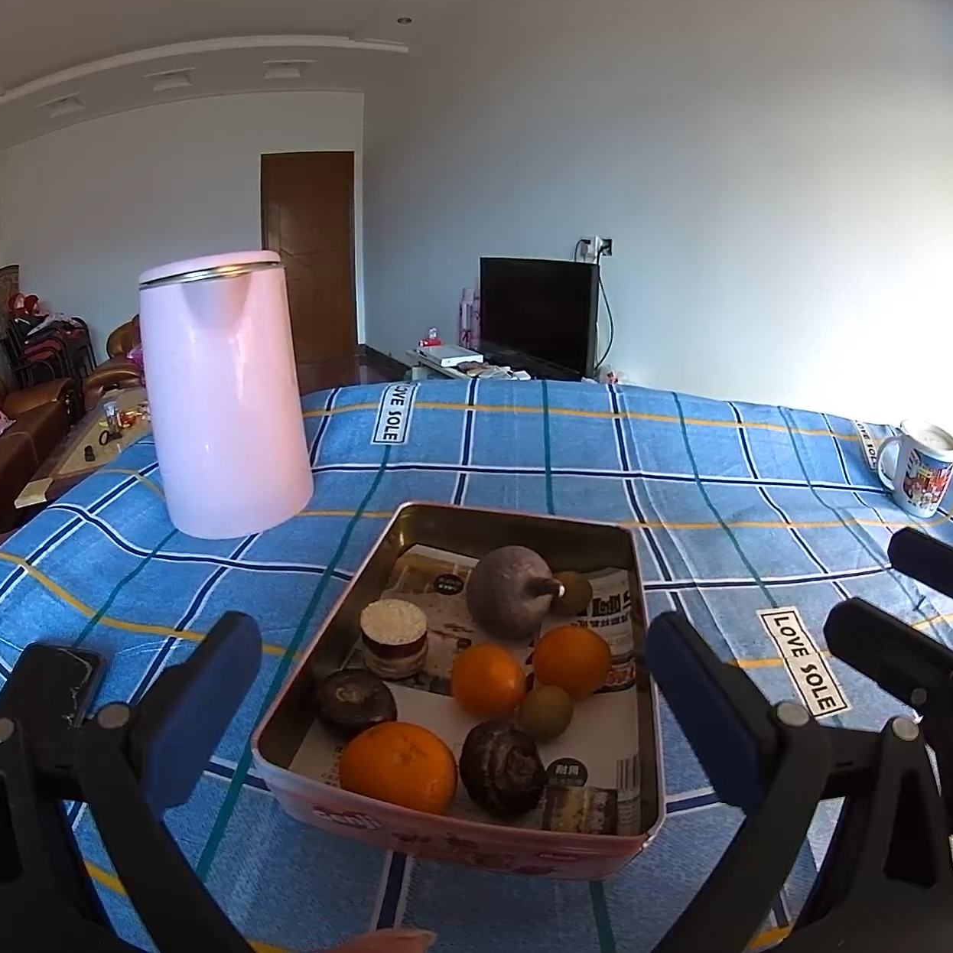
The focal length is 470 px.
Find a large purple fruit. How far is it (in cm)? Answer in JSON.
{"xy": [512, 592], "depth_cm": 23.6}
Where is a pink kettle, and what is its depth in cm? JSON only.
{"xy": [225, 395], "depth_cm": 30.7}
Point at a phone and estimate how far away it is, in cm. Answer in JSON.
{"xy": [79, 682], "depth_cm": 18.4}
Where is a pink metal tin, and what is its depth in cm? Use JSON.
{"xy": [466, 839], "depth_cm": 12.2}
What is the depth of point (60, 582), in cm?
24.6
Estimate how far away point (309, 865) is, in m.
0.133
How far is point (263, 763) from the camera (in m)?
0.133
